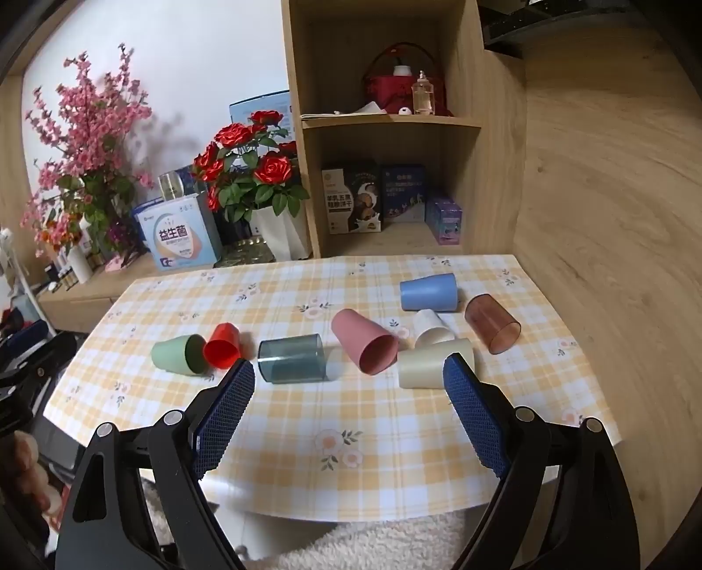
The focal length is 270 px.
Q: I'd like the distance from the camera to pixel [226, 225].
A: 88.8 centimetres
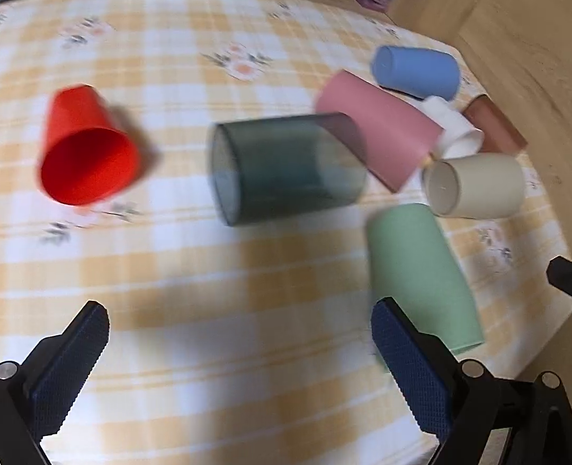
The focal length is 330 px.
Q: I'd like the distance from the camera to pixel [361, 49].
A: 40.6 centimetres
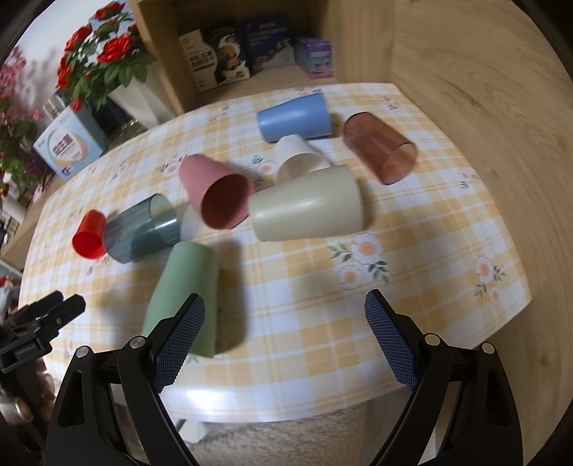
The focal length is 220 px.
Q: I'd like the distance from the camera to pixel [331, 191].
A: 19.3 centimetres
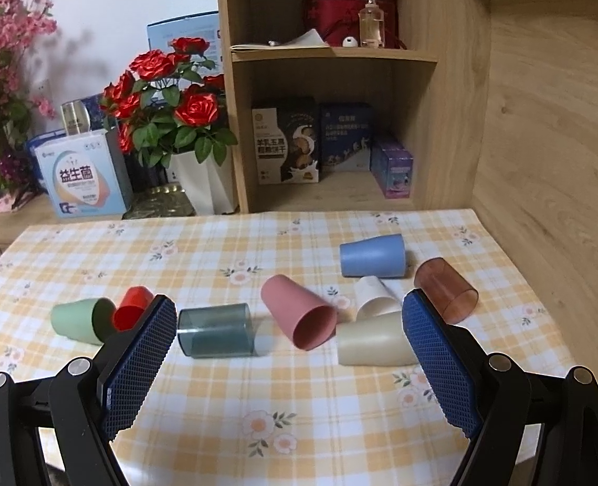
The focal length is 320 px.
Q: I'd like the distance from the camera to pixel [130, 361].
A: 7.9 centimetres
